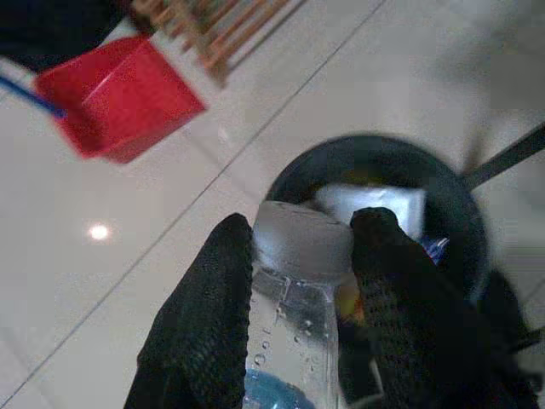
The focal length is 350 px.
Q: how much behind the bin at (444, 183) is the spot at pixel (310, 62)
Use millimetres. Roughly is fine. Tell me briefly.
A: The spot at pixel (310, 62) is farther by 292 mm.
